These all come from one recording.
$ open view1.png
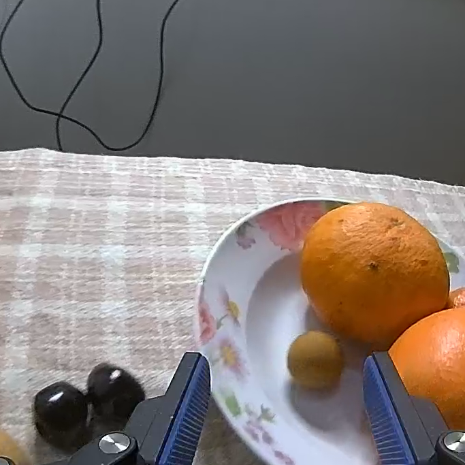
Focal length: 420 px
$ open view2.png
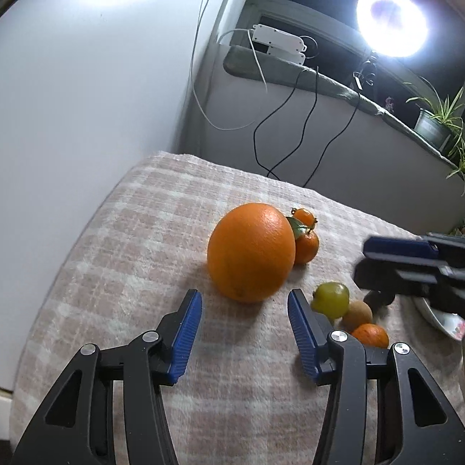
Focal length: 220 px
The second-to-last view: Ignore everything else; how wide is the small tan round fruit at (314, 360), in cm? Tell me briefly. The small tan round fruit at (314, 360) is roughly 2.6 centimetres across.
